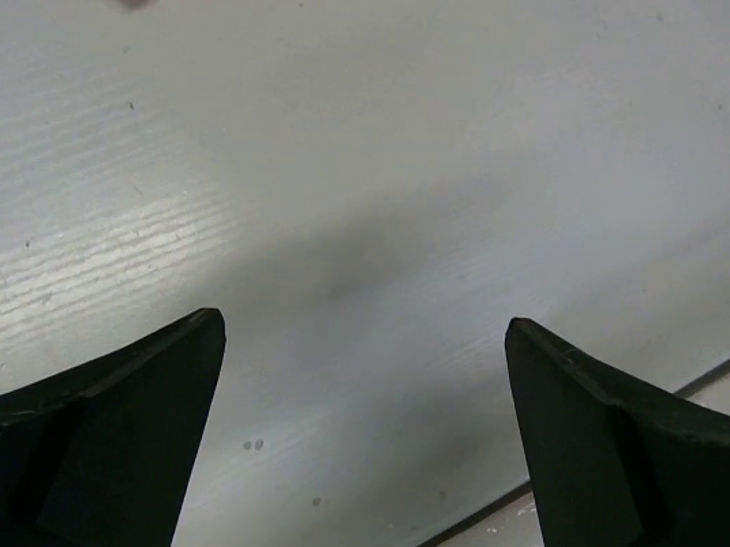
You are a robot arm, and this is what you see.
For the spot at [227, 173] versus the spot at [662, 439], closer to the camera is the spot at [662, 439].
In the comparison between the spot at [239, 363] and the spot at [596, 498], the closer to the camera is the spot at [596, 498].
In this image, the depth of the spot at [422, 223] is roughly 10.0 in.
